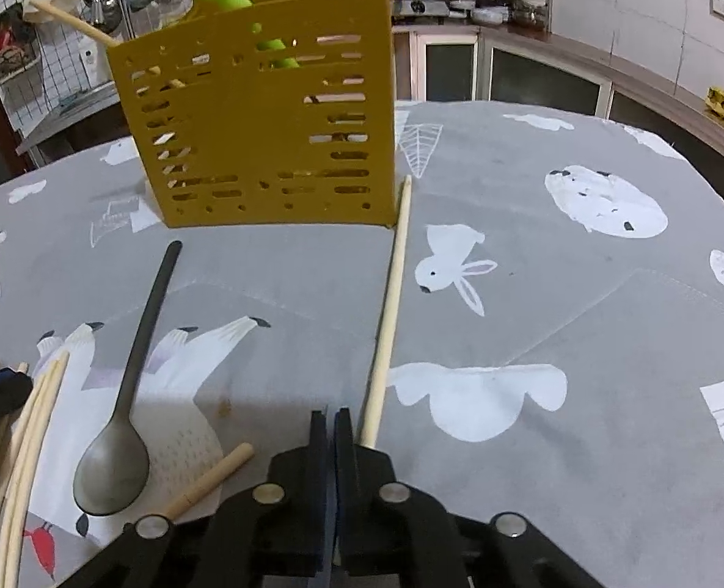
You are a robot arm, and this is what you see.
Query: Say which is more distant from the camera: point (153,162) or the thin grey-blue strip near (319,587).
Result: point (153,162)
Query: Say which is more distant from the camera: point (252,60) or point (391,192).
Result: point (391,192)
Query: Say which is more distant from the camera: point (204,274) or point (485,351).
Result: point (204,274)
Query: Say which is more distant from the camera: point (99,129) or point (95,352).
Result: point (99,129)
Query: How far apart, point to point, are the thin grey-blue strip near (319,587) and point (99,129) (m)?
Result: roughly 1.125 metres
